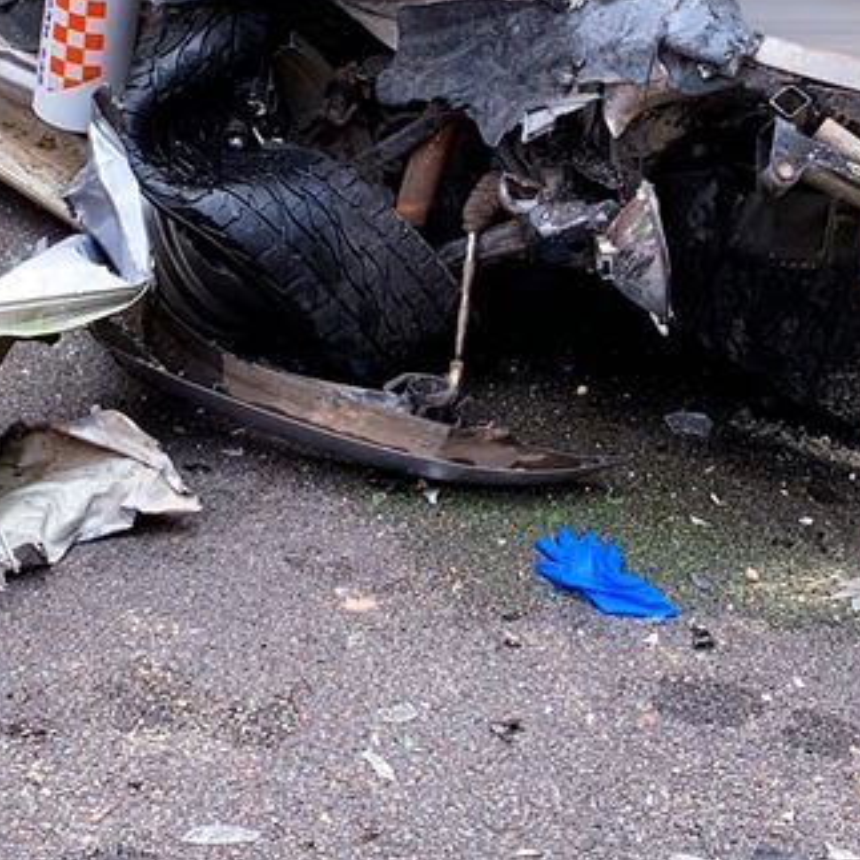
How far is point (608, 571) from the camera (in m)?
3.35
